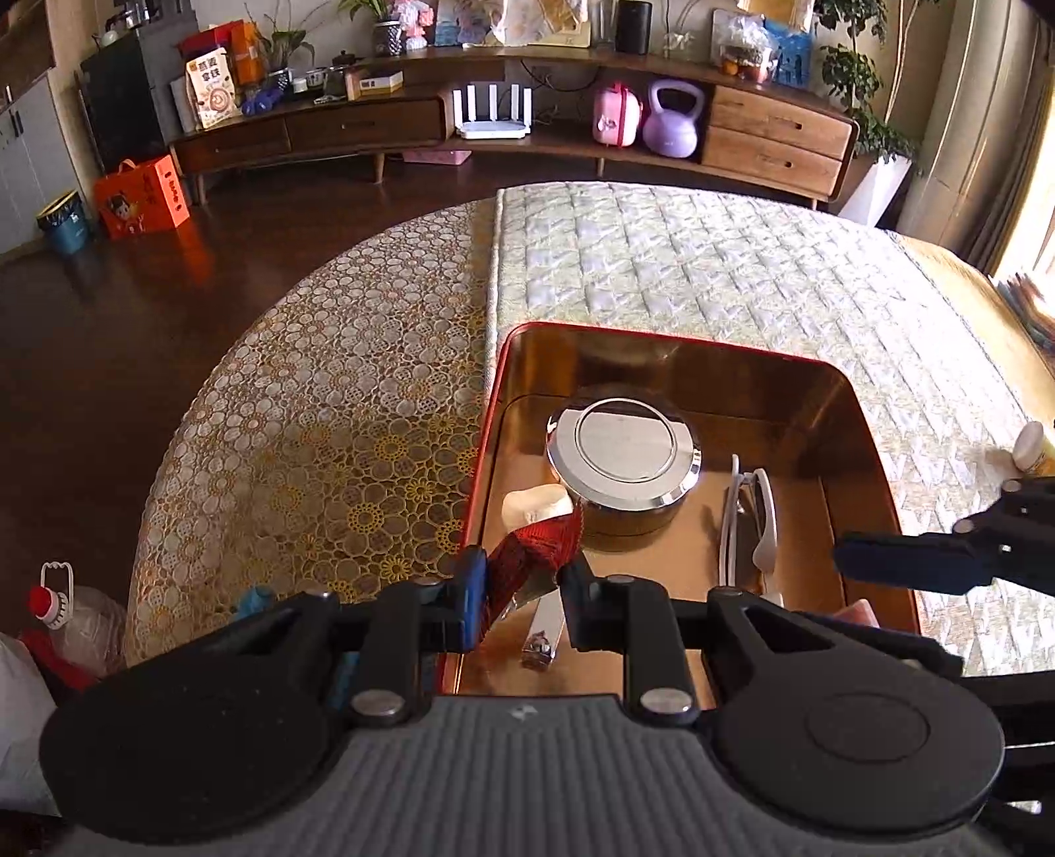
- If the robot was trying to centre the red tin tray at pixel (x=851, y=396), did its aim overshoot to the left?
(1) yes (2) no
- (1) yes
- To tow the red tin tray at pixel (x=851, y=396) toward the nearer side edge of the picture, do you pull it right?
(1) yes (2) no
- (1) yes
